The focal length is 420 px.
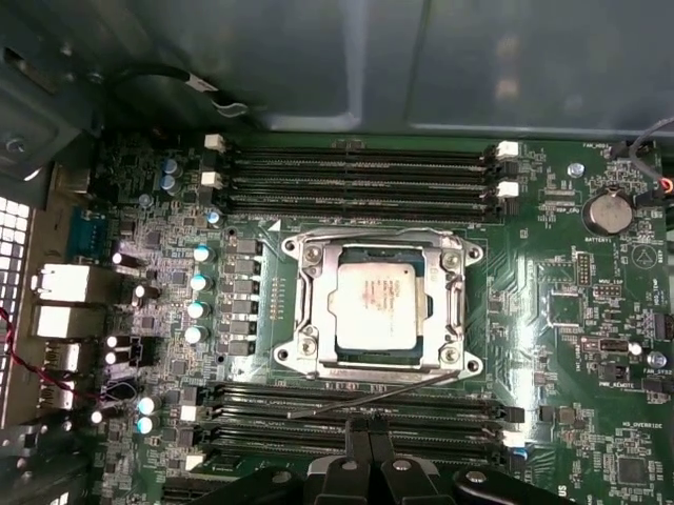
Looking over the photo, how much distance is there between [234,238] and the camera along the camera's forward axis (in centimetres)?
22.1

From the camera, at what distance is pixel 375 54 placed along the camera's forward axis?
161mm

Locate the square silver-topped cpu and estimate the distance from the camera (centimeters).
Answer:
[377,304], 20.3 centimeters

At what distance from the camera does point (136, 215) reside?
227 millimetres

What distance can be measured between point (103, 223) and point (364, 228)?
0.465 feet

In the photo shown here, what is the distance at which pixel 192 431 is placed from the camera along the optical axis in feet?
0.626

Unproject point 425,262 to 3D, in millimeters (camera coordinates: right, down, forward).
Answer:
(45, 2, 206)

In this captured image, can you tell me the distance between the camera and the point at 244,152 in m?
0.225

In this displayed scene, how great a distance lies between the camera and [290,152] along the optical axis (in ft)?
0.735

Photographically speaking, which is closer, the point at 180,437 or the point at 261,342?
the point at 180,437

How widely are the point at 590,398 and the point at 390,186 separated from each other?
14.2cm

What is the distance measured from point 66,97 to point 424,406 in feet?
0.688

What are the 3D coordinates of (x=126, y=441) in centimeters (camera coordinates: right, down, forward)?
(-10.6, 9.3, 21.0)

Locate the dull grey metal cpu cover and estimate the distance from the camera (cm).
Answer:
[455, 305], 20.3 cm

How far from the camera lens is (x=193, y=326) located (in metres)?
0.211

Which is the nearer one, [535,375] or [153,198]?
[535,375]

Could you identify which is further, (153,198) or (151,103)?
(153,198)

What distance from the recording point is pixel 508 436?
7.18 inches

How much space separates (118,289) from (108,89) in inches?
3.91
